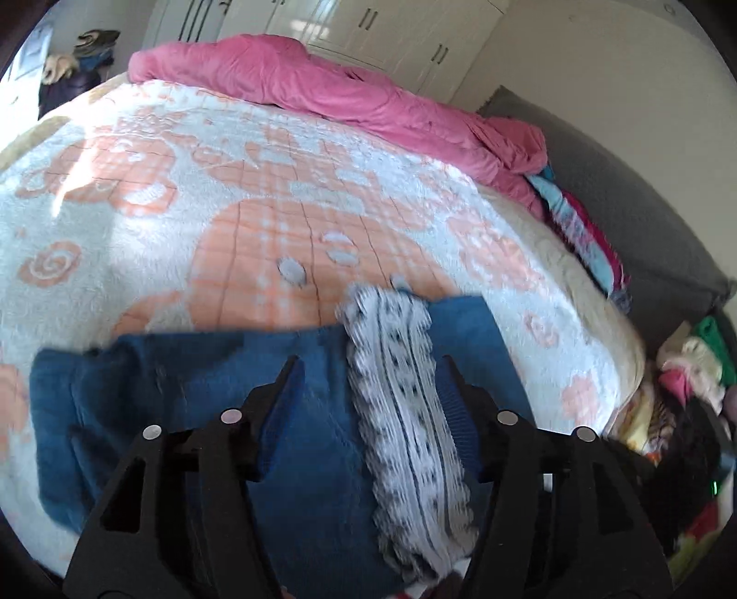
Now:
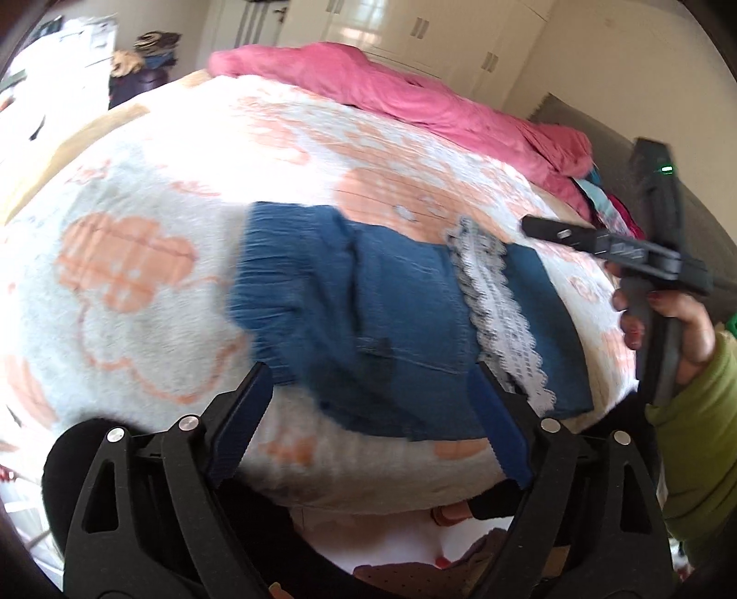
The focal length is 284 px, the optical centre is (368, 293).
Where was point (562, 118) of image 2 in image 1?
[514, 111]
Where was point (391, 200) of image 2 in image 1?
[276, 251]
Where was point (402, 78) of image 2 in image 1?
[341, 71]
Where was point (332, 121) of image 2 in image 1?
[234, 130]
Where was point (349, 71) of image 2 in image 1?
[270, 66]
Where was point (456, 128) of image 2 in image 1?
[392, 125]
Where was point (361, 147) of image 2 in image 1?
[259, 164]
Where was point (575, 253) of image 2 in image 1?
[528, 272]
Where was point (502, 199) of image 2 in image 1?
[441, 215]
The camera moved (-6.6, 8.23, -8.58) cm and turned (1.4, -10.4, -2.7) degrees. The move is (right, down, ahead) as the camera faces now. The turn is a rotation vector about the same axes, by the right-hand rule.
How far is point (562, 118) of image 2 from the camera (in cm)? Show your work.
Same point in image 1: (514, 111)
Lens distortion: too large to triangulate
Estimated depth ~ 146.3 cm
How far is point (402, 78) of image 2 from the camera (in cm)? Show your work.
Same point in image 1: (341, 71)
Lens distortion: too large to triangulate
Estimated depth ~ 120.7 cm
